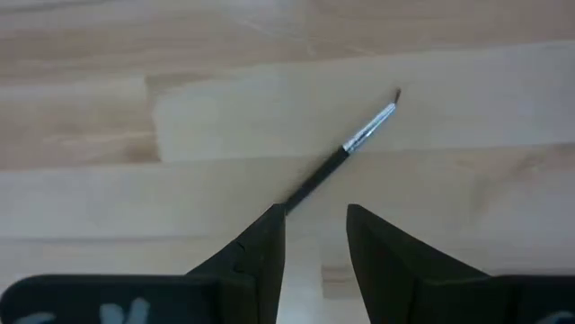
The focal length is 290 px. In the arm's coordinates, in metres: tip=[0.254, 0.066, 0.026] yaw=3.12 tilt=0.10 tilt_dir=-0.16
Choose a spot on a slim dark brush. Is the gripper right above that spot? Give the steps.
Slim dark brush: pixel (346, 153)
Where the gripper would land: (317, 173)
Gap right in the image ~ 0.014 m
Gap up in the image ~ 0.010 m
Image right, in the arm's axes = (cos(yaw), sin(yaw)) = (cos(3.12), sin(3.12)) = (-1.000, 0.022)
Image up, in the arm's axes = (-sin(yaw), cos(yaw)) = (-0.022, -1.000)
Move = gap right * image right + gap up * image up = 0.014 * (-1.000, 0.022) + 0.010 * (-0.022, -1.000) = (-0.014, -0.010) m
Target = tip + move = (0.254, 0.066) + (-0.014, -0.010) = (0.240, 0.056) m
Length of the move = sqrt((-0.014)**2 + (-0.010)**2) = 0.017 m
Lined up (within 0.02 m)? 0.017 < 0.02, so yes
